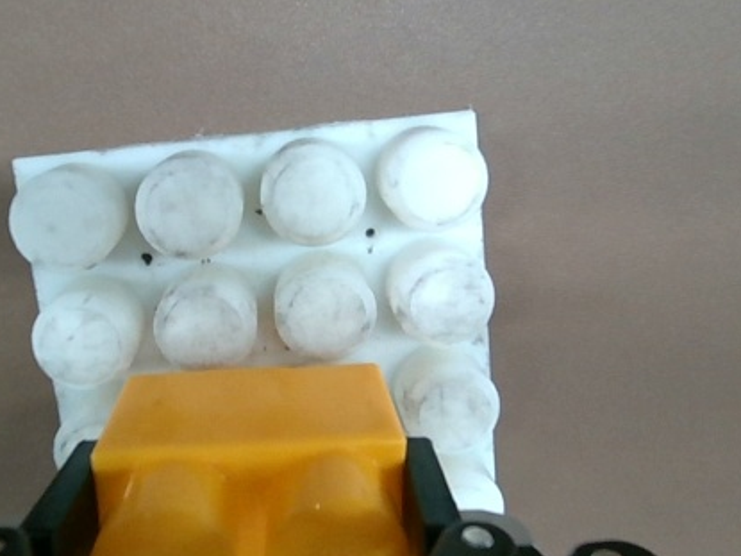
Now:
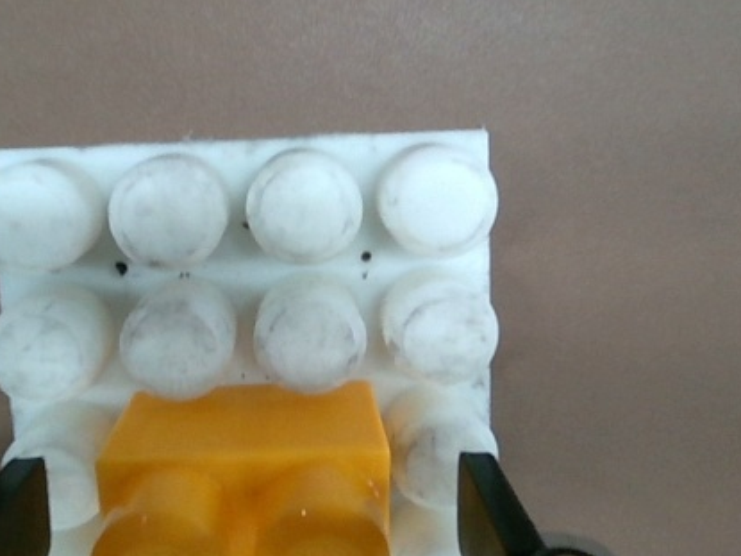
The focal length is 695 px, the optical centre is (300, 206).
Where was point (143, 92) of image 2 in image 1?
[173, 84]
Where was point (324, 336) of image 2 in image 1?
[339, 314]
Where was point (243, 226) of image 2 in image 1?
[257, 212]
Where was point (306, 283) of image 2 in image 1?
[319, 262]
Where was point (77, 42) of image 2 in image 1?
[112, 36]
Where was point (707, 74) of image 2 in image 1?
[689, 81]
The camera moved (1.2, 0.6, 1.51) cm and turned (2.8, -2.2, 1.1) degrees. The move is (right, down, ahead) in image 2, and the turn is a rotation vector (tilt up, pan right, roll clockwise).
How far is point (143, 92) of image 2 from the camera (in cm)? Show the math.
In image 1: (173, 84)
Lens distortion: small
Without the rotation = (173, 84) rotated by (-2.8, 2.2, -1.1) degrees = (199, 122)
Disparity in x = 199 - 143 = 56 px
Pixels from centre = 199 - 300 = -101 px
Depth = (focal length × move right - pixels from centre × move ahead) / disparity = (695 × 1.2 - (-101) × 1.51) / 56 = (834 - (-152.51)) / 56 = 986.51 / 56 = 17.6 cm
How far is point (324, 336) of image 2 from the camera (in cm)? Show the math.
In image 1: (339, 314)
Lens distortion: small
Without the rotation = (339, 314) rotated by (-2.8, 2.2, -1.1) degrees = (369, 348)
Disparity in x = 369 - 324 = 45 px
Pixels from centre = 369 - 300 = 69 px
Depth = (focal length × move right - pixels from centre × move ahead) / disparity = (695 × 1.2 - 69 × 1.51) / 45 = (834 - 104.19) / 45 = 729.81 / 45 = 16.2 cm
